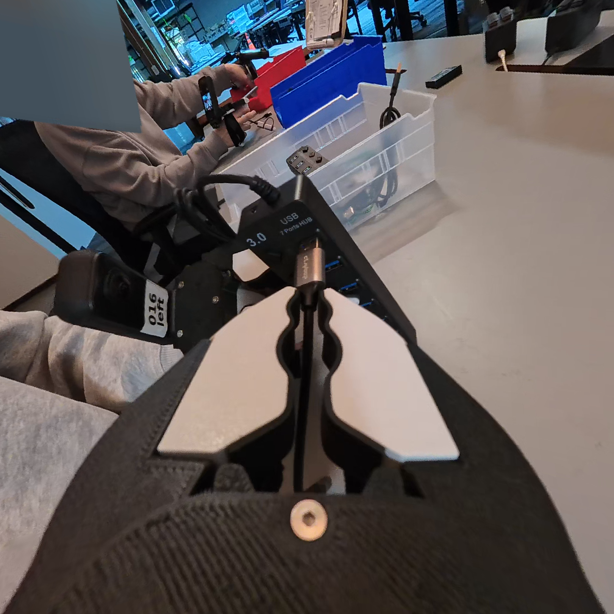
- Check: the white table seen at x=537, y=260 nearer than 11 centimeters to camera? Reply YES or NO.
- NO
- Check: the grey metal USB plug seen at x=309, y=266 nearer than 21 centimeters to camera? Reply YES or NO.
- YES
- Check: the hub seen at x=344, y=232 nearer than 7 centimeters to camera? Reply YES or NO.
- NO
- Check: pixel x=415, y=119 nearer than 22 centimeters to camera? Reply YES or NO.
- NO
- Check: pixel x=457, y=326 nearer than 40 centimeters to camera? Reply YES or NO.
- YES
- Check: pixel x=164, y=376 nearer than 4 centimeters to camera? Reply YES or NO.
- NO
